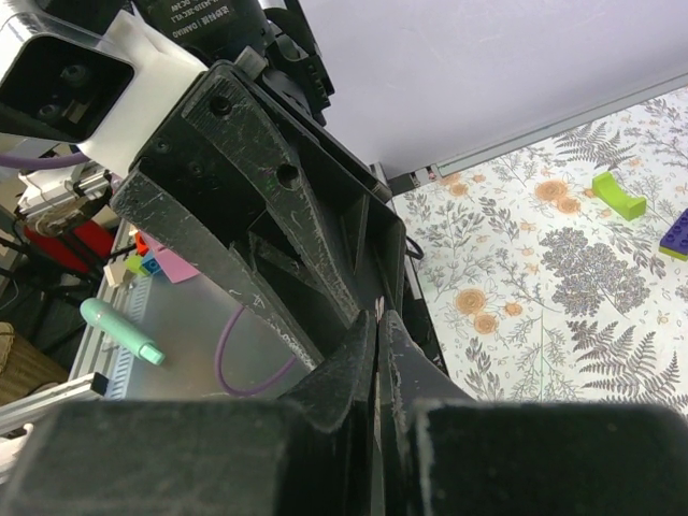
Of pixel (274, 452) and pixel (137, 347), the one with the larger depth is pixel (137, 347).
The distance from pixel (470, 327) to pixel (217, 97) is 470mm.
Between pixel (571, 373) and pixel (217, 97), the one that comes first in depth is pixel (217, 97).
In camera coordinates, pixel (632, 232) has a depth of 564mm.
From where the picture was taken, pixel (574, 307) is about 529mm away.
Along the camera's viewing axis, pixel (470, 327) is 566mm out.
